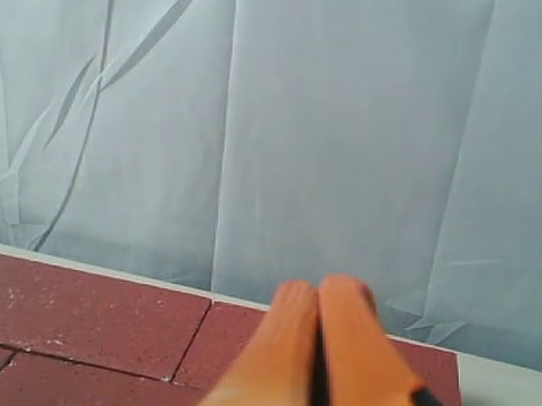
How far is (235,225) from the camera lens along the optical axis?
29.31 inches

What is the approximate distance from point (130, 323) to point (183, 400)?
106 mm

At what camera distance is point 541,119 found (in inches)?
23.64

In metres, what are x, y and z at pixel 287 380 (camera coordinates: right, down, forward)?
(0.002, 0.022, 0.084)

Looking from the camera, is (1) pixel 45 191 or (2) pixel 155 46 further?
(1) pixel 45 191

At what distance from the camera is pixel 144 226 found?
78.1 cm

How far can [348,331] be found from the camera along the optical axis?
96 mm

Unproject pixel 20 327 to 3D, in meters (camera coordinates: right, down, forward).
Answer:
(-0.209, 0.103, 0.582)

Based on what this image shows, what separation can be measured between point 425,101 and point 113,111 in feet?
1.114

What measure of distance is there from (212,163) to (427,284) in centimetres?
27.0

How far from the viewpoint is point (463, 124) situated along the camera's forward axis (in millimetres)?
623

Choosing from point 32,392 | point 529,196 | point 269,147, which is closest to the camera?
point 32,392

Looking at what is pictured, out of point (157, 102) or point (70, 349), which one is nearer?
point (70, 349)

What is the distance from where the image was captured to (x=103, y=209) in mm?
786

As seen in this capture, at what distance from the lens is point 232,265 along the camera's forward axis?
768 mm

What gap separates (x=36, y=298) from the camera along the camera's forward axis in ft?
2.040

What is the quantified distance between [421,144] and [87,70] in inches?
14.36

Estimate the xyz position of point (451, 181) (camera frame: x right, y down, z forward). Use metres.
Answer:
(0.183, -0.021, 0.651)

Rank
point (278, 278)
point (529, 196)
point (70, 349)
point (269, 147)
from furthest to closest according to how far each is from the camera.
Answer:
point (278, 278) > point (269, 147) > point (529, 196) > point (70, 349)

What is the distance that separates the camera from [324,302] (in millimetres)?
106

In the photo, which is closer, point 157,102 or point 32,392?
point 32,392

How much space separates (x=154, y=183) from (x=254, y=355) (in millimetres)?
677

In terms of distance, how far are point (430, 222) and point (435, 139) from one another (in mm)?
93
